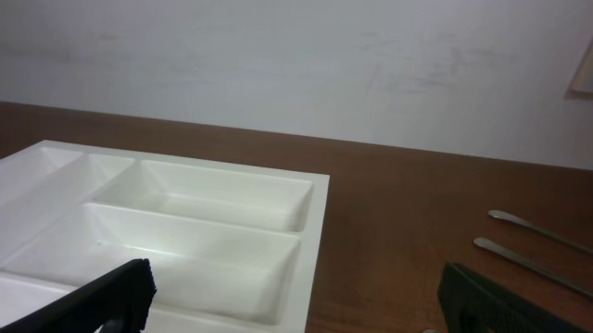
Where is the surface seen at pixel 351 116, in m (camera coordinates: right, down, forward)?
(0.115, -0.098, 0.600)

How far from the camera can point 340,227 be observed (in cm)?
37.8

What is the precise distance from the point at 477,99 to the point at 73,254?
0.65 meters

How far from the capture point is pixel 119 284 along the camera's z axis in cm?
7.7

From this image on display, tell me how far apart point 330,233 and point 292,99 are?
328 millimetres

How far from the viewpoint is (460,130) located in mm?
571

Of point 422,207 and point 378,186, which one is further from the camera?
point 378,186

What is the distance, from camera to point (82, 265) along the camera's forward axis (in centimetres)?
30.9

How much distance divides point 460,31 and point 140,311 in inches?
23.19

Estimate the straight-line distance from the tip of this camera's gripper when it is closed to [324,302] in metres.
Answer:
0.21

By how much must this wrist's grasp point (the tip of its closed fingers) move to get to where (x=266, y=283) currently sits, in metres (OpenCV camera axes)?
(-0.027, 0.083, 0.205)

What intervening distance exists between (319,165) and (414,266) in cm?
24.3

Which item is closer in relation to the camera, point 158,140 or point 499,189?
point 499,189

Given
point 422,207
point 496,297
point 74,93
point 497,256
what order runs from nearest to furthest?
1. point 496,297
2. point 497,256
3. point 422,207
4. point 74,93

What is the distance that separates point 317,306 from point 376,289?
6.4 cm

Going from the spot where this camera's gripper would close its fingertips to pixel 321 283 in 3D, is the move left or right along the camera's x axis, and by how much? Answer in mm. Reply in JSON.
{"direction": "right", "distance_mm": 28}

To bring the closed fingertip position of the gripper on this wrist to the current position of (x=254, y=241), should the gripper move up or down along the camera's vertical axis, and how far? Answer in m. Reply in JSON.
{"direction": "down", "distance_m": 0.043}

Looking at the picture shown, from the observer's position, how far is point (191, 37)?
593 mm

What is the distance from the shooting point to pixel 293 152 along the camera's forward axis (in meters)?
0.56

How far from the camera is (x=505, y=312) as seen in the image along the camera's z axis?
0.07 m

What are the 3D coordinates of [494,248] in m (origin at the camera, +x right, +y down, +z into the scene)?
(0.235, 0.098, 0.350)

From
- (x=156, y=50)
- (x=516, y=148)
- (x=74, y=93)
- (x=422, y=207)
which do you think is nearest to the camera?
(x=422, y=207)

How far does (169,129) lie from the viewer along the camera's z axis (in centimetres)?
63.2

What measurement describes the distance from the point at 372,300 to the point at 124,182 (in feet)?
1.06

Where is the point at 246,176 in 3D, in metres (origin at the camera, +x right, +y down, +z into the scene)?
(-0.063, 0.014, 0.395)

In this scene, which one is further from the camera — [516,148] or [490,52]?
[516,148]

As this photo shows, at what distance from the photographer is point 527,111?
0.53 meters
